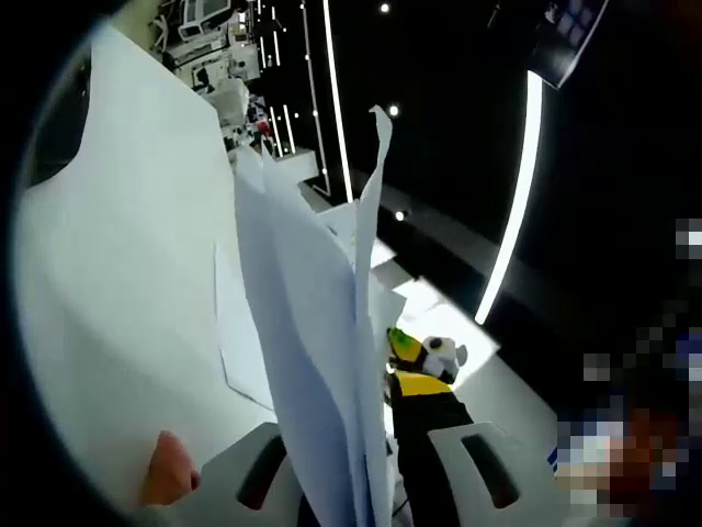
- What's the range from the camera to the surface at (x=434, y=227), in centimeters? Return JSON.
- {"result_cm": 320.3}
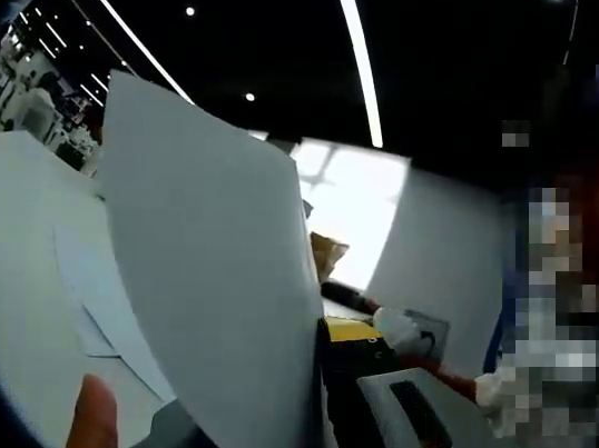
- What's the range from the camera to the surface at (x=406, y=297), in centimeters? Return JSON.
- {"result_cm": 208.4}
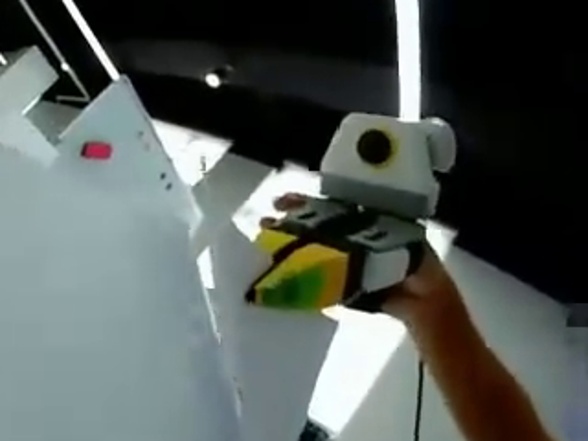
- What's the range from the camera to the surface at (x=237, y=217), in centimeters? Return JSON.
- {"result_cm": 344.6}
